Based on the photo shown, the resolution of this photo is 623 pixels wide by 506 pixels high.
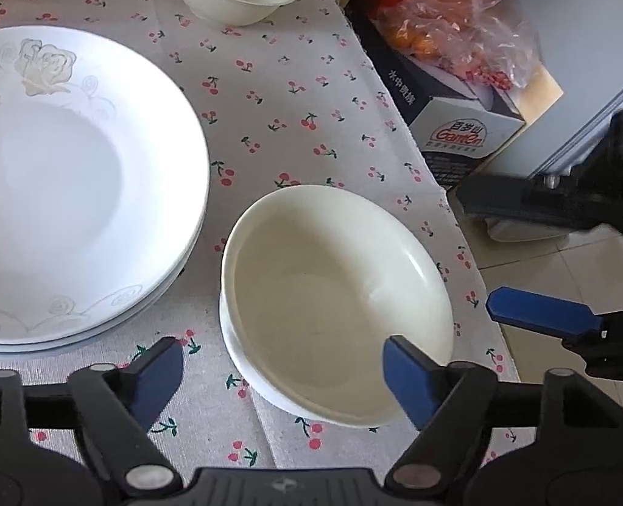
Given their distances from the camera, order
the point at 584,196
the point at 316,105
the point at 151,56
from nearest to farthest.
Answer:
1. the point at 584,196
2. the point at 151,56
3. the point at 316,105

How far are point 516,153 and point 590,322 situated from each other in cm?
65.9

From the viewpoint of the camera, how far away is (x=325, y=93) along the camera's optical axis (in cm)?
33.9

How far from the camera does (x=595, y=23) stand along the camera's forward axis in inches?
21.91

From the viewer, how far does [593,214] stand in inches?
4.67

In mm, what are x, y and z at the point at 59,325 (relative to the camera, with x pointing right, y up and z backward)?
(-92, -27, -147)

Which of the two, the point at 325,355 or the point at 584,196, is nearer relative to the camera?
the point at 584,196

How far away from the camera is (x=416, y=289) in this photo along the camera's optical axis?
8.01 inches

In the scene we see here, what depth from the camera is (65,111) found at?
7.93 inches

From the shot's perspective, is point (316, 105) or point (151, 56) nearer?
point (151, 56)

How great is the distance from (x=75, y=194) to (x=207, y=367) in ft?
0.334

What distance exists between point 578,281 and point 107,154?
3.580ft

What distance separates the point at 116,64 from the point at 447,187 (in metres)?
0.722

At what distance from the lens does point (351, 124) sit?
1.090ft

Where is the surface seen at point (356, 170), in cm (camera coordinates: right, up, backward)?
(3.1, 5.7, -30.9)

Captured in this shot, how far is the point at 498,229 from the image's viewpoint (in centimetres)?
79.9

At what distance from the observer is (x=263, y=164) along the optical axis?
27.5 centimetres
